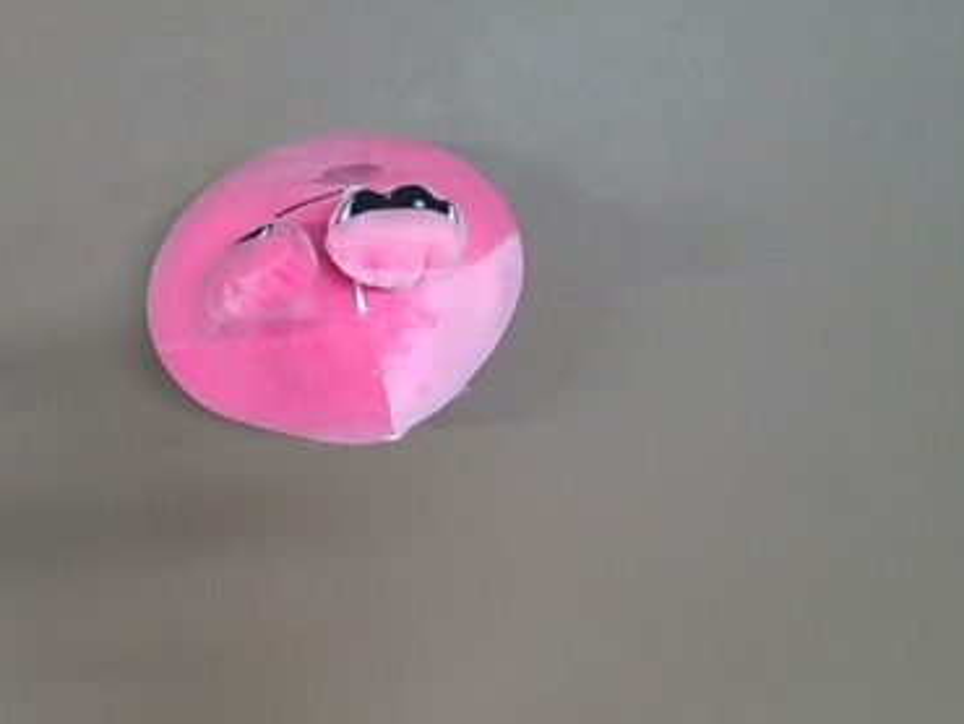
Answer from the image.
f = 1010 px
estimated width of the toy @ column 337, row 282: 0.169 m.
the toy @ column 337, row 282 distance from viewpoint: 0.423 m.
